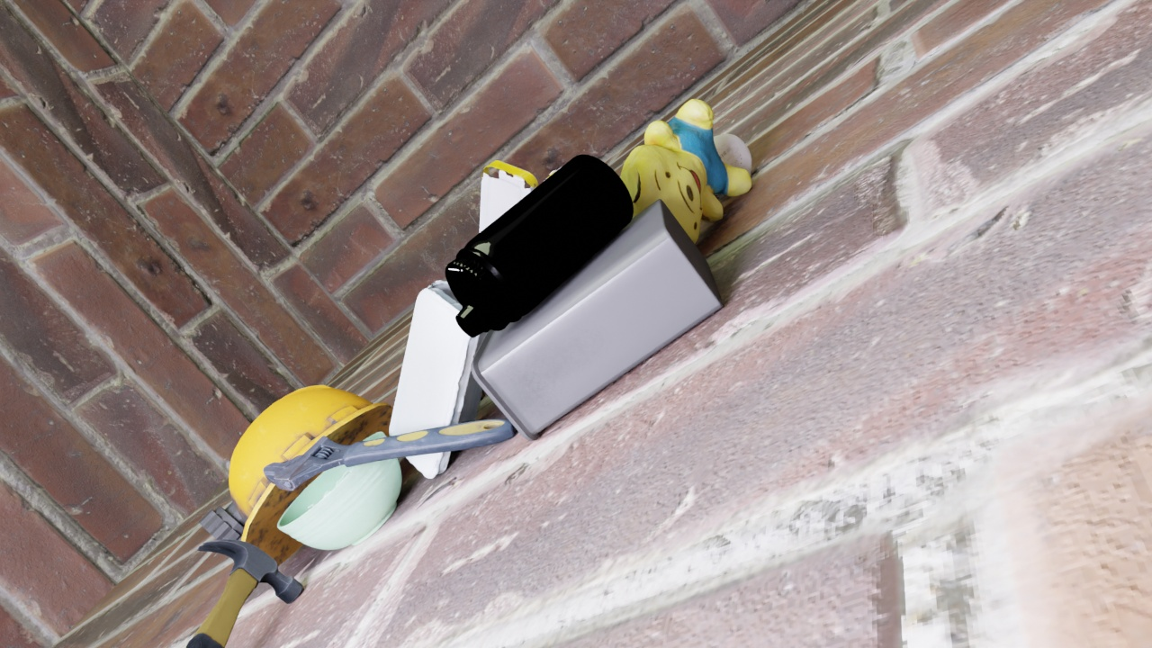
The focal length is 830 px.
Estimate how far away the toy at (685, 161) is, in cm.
96.5
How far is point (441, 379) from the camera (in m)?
0.881
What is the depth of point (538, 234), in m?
0.738
